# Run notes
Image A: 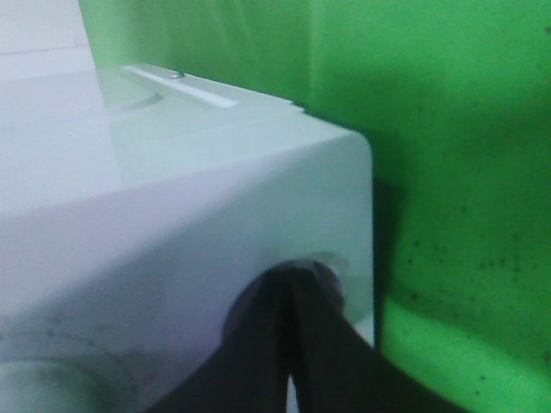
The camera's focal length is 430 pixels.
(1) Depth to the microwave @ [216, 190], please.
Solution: about 9.4 centimetres
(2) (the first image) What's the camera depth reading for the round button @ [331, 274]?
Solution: about 11.3 centimetres
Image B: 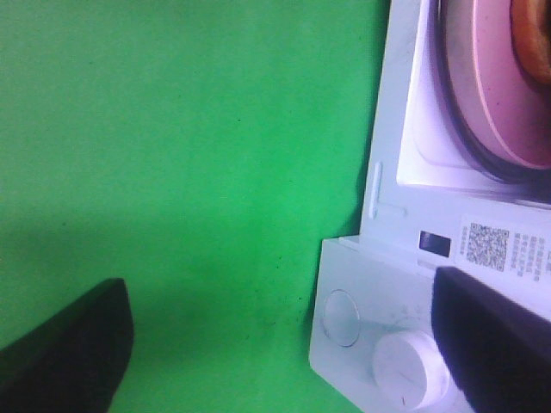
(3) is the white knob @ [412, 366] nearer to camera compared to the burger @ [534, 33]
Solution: yep
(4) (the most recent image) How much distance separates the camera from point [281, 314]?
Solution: about 31.8 centimetres
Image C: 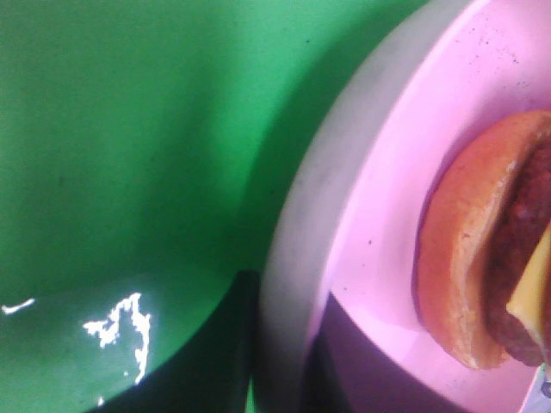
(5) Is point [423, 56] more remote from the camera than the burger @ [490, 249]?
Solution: nope
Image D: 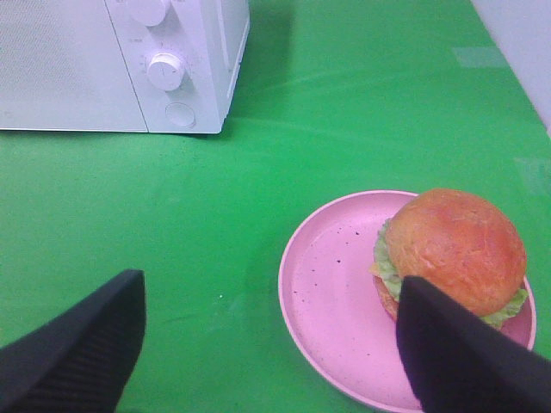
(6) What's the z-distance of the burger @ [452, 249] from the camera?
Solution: about 30.8 centimetres
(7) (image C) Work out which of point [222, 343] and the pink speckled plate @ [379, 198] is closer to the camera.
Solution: point [222, 343]
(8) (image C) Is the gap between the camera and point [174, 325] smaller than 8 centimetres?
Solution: nope
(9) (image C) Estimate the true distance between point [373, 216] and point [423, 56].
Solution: about 6.0 centimetres
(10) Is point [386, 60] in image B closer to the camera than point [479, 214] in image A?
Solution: nope
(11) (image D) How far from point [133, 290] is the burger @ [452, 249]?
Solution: about 25.9 centimetres
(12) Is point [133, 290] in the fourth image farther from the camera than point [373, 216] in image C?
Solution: nope
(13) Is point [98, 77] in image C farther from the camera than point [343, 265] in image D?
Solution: nope
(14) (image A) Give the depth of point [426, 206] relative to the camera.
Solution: about 11.3 centimetres
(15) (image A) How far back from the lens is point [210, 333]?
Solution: about 10.1 centimetres
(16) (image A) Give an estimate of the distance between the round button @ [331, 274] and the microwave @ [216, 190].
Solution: about 4.0 centimetres
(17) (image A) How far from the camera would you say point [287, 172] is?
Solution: about 10.1 centimetres
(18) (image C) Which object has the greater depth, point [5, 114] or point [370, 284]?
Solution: point [370, 284]
